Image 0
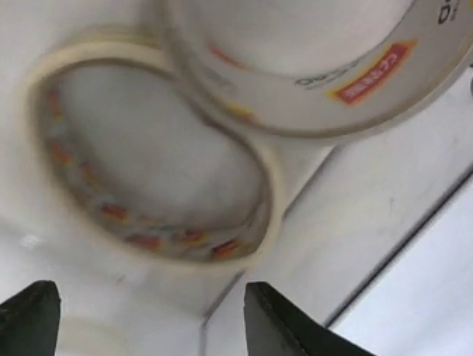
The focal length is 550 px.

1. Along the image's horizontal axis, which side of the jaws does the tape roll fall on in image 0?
left
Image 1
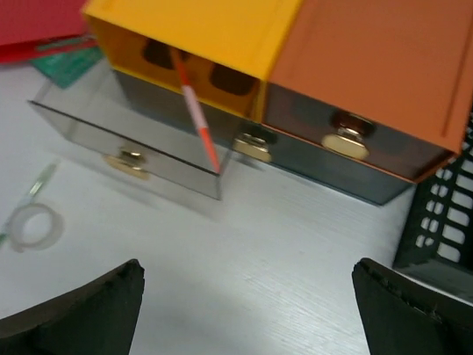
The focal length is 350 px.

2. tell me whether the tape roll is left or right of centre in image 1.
left
